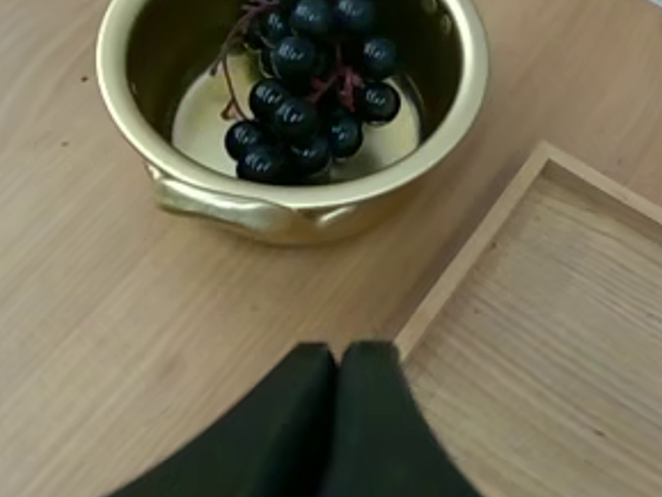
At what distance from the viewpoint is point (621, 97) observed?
0.46 meters

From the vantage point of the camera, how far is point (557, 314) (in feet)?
1.28

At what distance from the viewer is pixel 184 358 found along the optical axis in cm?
38.9

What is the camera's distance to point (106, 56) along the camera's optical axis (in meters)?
0.38

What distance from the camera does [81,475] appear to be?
366mm

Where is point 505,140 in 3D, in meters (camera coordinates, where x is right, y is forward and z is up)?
(0.089, 0.444, 0.055)

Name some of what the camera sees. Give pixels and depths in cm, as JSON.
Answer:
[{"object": "grapes", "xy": [305, 53], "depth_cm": 39.0}, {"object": "pot", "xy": [177, 40], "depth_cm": 42.8}]

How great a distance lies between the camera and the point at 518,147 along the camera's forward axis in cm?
44.2

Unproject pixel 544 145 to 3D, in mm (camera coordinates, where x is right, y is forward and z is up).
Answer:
(101, 413, 49)

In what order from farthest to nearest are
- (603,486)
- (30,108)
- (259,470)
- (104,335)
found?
(30,108) > (104,335) > (603,486) > (259,470)

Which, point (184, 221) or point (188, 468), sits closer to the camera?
point (188, 468)

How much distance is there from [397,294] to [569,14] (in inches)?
8.04

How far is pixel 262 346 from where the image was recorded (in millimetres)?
391

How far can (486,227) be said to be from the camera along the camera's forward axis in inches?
15.44

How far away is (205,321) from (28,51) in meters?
0.18

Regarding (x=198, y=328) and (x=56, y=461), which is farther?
(x=198, y=328)

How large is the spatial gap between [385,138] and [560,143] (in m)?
0.09

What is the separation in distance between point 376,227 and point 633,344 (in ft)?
0.42
